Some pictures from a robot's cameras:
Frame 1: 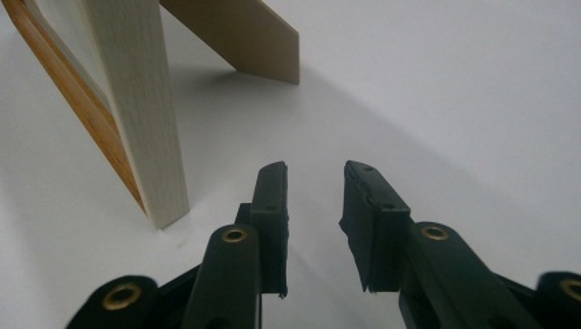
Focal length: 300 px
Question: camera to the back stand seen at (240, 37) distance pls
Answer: About 7.2 inches.

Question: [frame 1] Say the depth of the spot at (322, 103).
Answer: Roughly 7.7 inches from the viewpoint.

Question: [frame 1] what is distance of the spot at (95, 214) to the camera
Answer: The camera is 6.0 inches from the spot at (95, 214).

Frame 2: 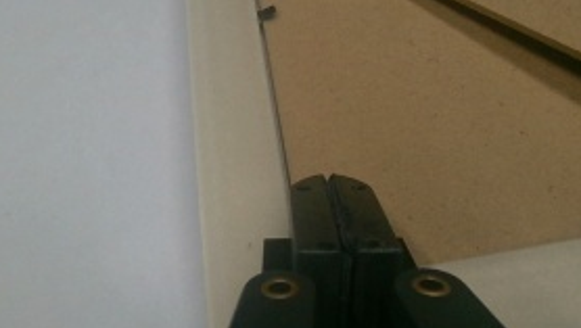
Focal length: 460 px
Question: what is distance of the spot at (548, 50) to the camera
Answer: Looks like 6.2 inches.

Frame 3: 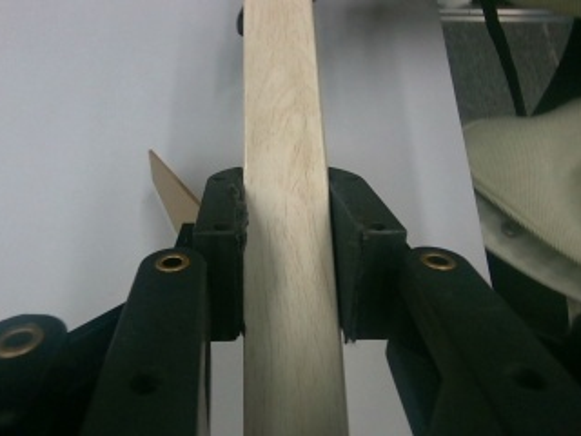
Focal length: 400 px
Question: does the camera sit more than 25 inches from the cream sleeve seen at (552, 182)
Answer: No

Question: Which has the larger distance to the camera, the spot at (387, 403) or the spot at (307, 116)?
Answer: The more distant is the spot at (387, 403).

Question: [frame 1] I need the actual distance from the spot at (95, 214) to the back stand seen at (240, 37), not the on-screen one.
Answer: Best guess: 5.1 inches.

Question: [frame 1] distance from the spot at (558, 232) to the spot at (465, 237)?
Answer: roughly 1.8 inches

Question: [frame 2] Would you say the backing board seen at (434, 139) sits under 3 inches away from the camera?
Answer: No

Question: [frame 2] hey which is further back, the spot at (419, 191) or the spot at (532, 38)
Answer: The spot at (532, 38) is deeper.

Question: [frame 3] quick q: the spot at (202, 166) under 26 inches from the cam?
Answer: Yes

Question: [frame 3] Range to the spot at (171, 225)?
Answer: I'd say 11.5 inches.

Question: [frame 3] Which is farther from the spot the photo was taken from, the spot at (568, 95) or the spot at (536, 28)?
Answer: the spot at (536, 28)

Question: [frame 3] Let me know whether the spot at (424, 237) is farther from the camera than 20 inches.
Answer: No

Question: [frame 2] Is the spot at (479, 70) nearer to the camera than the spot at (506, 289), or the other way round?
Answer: Going with the spot at (506, 289).

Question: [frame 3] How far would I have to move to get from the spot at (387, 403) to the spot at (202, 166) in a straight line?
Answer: approx 8.5 inches

